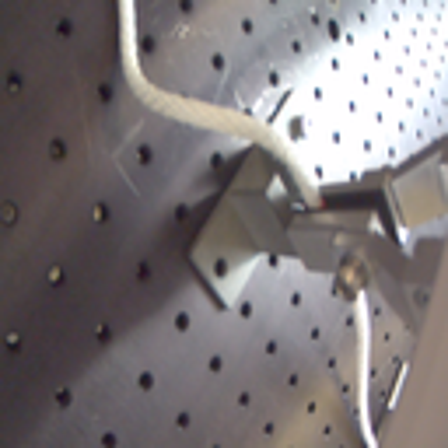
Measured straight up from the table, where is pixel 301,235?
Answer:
1.9in.
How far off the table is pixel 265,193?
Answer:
1.1in.
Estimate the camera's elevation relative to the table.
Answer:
5.4in.
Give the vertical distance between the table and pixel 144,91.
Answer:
0.6in.
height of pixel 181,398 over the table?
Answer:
0.0in.
